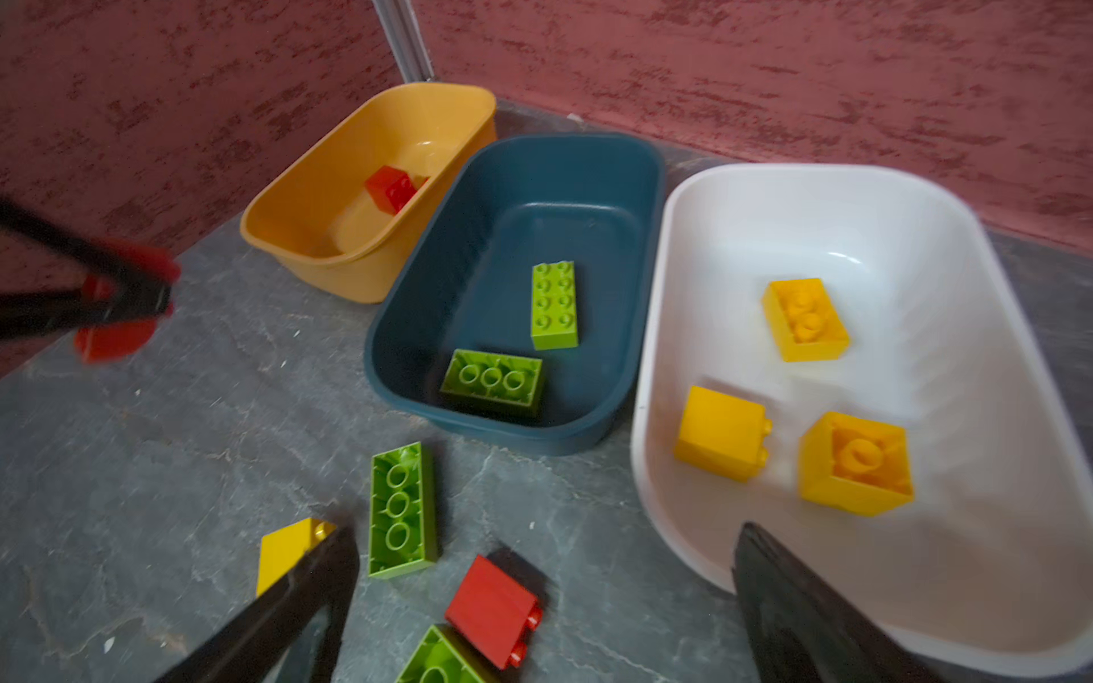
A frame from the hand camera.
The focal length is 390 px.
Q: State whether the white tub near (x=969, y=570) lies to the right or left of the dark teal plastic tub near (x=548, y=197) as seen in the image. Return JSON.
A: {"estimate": "right"}
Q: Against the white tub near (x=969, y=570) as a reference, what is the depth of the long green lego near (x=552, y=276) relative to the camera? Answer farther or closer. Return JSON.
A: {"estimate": "farther"}
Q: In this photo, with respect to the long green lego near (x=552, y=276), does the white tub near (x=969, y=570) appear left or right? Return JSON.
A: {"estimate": "right"}
